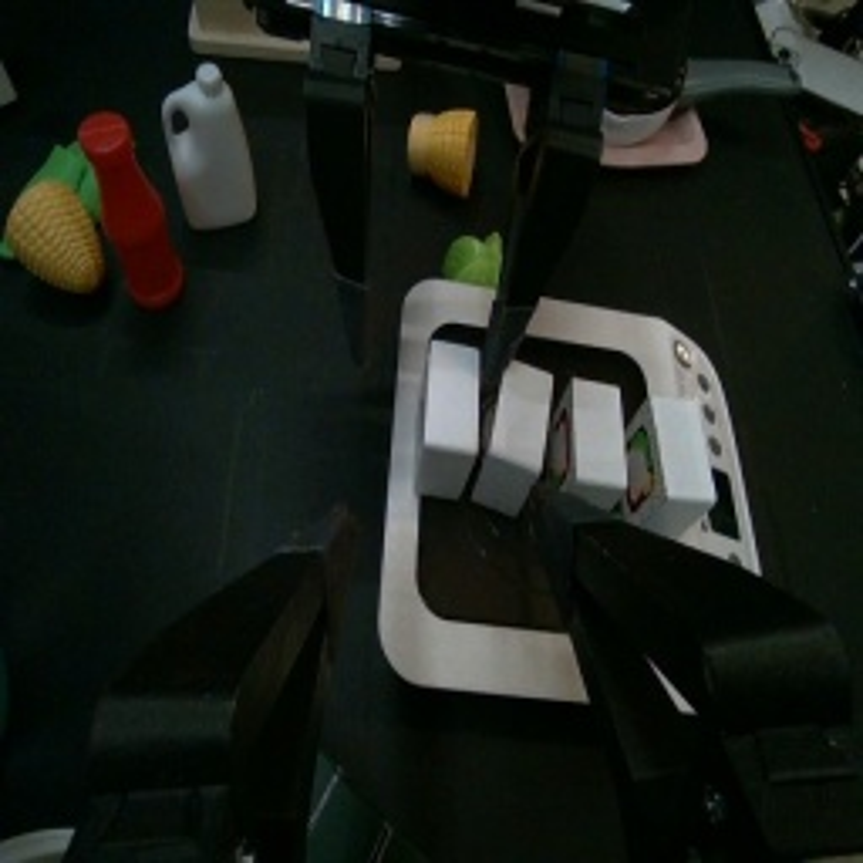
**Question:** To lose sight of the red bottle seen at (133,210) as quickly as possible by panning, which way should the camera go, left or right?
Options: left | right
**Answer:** right

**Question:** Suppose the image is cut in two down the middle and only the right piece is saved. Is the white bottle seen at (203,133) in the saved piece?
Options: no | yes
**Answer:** no

